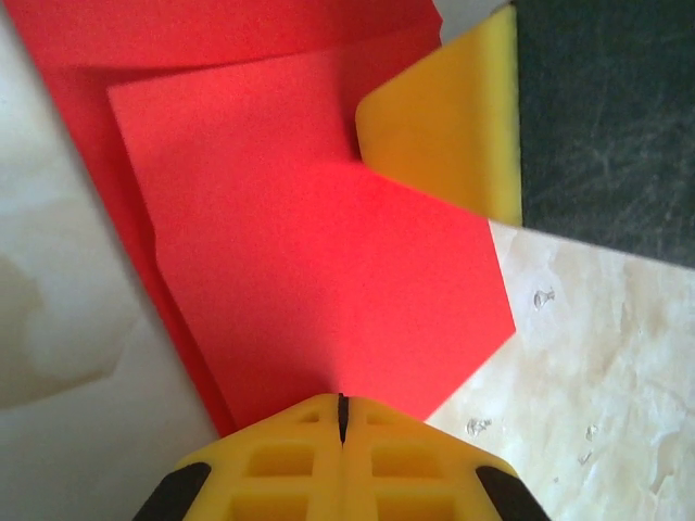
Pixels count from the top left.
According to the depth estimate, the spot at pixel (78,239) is 0.068 metres from the camera.
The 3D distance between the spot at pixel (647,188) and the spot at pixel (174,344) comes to 0.083 metres.
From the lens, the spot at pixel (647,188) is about 0.066 metres away.
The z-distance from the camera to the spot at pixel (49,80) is 0.065 metres.
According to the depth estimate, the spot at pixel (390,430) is 0.075 metres from the camera.
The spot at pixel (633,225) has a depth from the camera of 0.069 metres.
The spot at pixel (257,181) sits 0.084 metres from the camera.
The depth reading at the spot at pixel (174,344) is 0.077 metres.
